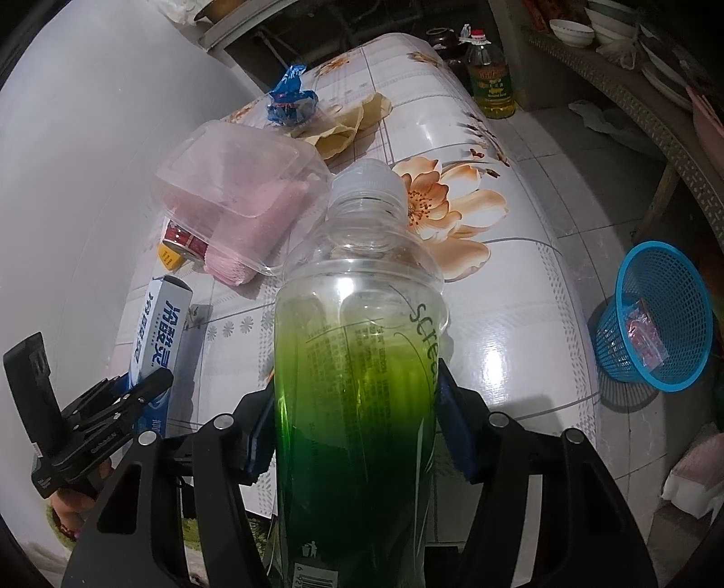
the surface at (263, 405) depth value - 84 millimetres
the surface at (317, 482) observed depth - 69 millimetres
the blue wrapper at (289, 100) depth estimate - 186 millimetres
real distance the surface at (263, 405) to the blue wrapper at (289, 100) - 229 millimetres
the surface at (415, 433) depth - 78 millimetres
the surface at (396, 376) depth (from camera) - 79 millimetres
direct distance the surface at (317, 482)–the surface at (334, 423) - 21 millimetres
